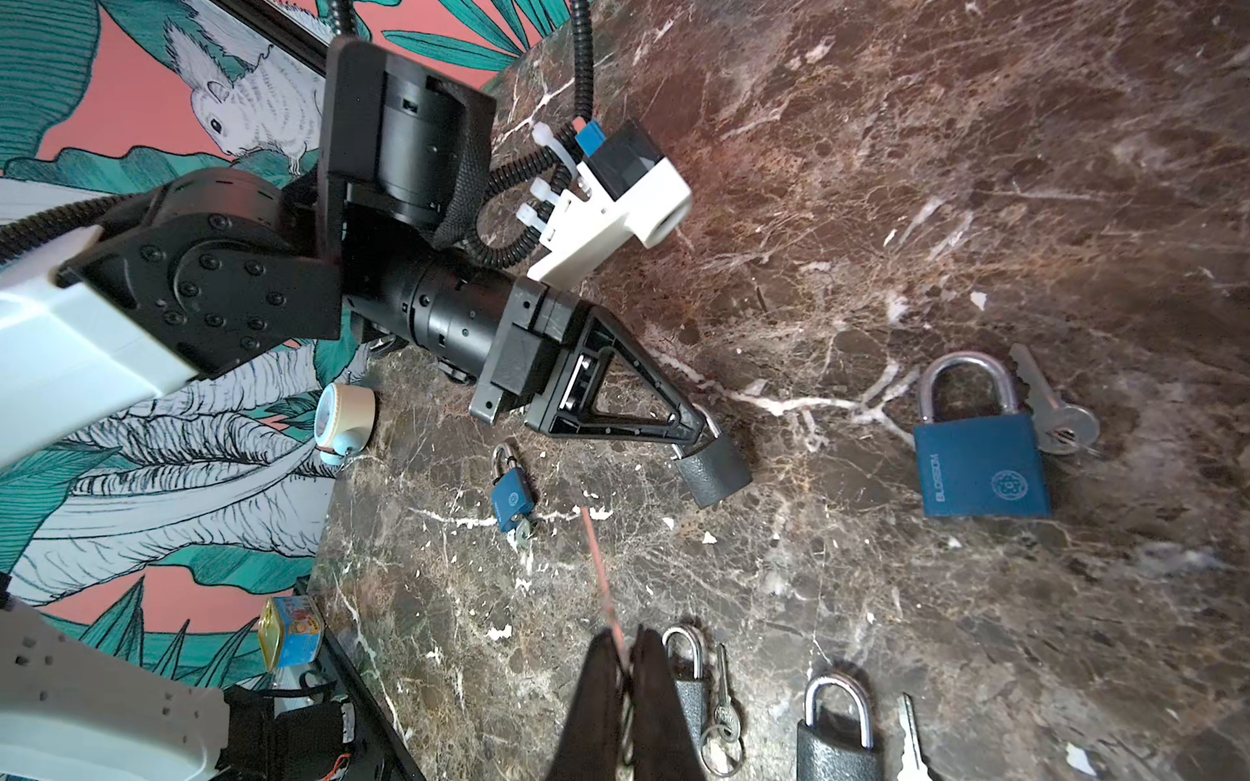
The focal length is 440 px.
Would it be accurate to say the blue lock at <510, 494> is farther from the camera than the key at <1065, 424>? Answer in JSON.
Answer:
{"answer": "yes"}
Flicking between left and right images of a stereo camera here, which would appear to jump more: the blue lock or the blue padlock at <978, 457>? Answer in JSON.
Answer:
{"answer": "the blue padlock"}
Would shoving the blue padlock at <978, 457> leftward bring it closer to the middle of the picture? Answer in JSON.
Answer:
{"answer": "yes"}
Along the image's horizontal, which way should someone push the blue padlock at <978, 457> to move it toward the blue lock, right or left? Answer in JSON.
Answer:
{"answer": "left"}
If the camera swivels sideways, in which direction, right or left, is the key at <1065, 424> lost before it is ever centred? Answer in JSON.
Answer:
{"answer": "left"}
Tap the grey padlock at <692, 687> on its left side, camera view. Does the grey padlock at <692, 687> end up farther or closer, relative to the key at <1065, 424>? Answer in JSON.
Answer:
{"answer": "closer"}
